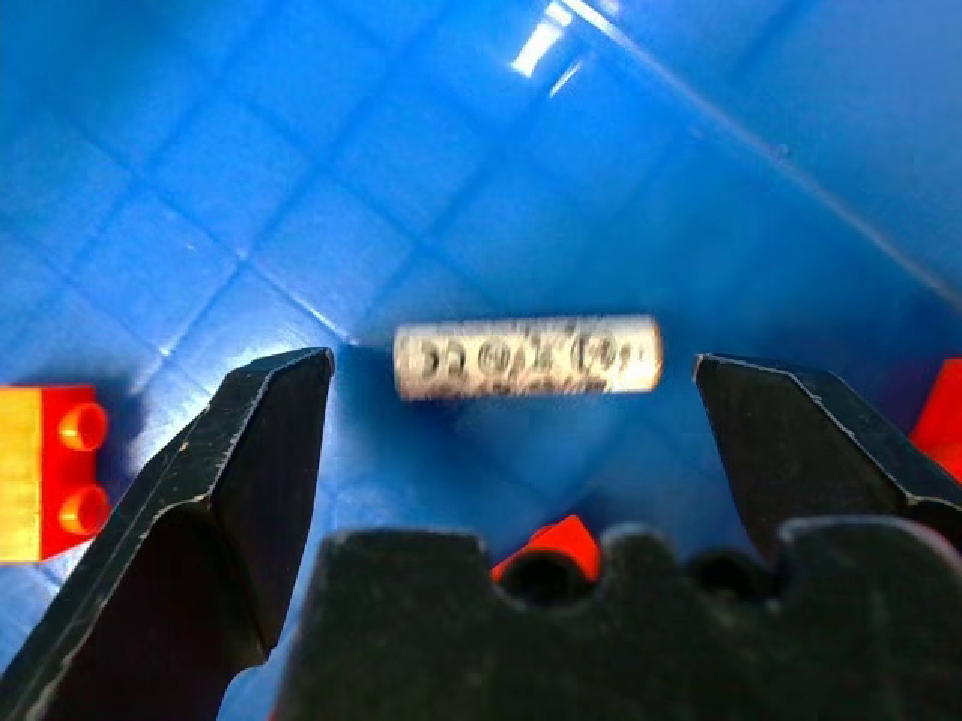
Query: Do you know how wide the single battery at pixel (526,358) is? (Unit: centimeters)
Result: Maybe 1.3 cm.
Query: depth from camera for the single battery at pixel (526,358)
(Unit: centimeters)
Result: It's roughly 10.2 cm from the lens.
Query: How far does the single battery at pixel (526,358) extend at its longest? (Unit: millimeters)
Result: 47 mm.
